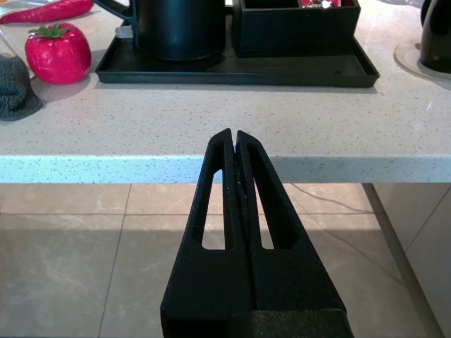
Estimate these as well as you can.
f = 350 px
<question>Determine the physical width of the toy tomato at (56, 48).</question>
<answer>around 3 in</answer>
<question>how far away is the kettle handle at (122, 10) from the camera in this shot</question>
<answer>around 19 in</answer>
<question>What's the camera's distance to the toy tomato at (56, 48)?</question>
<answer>around 16 in</answer>
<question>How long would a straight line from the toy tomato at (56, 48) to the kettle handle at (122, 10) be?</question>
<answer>around 5 in</answer>
